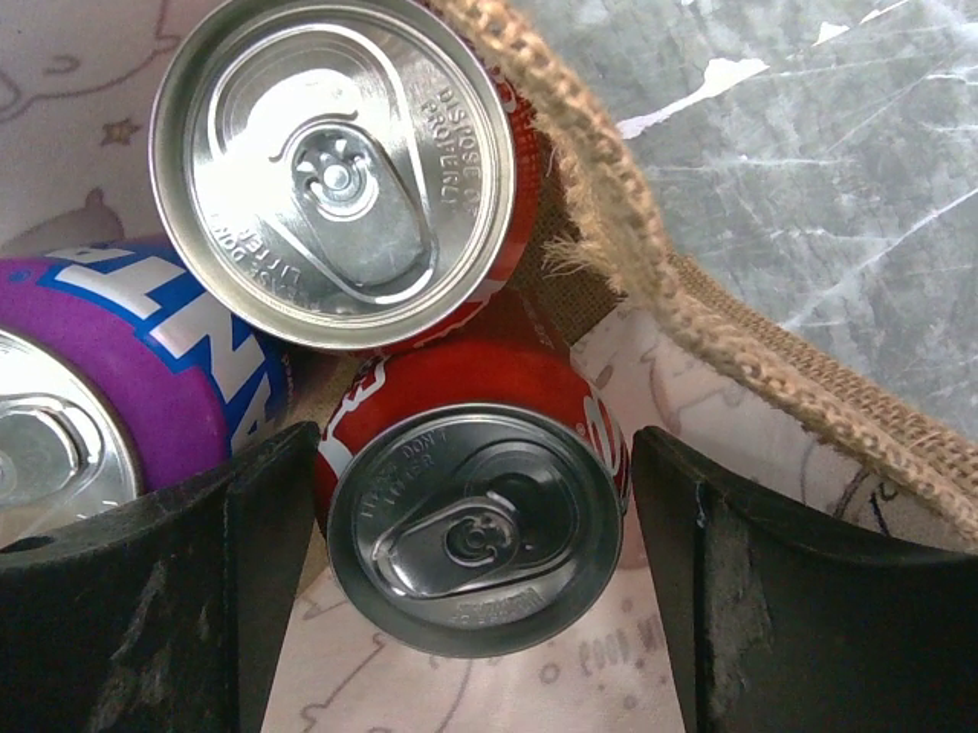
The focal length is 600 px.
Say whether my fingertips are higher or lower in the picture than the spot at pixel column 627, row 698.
higher

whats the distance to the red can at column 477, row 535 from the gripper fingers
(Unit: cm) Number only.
4.4

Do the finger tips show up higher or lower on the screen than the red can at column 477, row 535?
higher

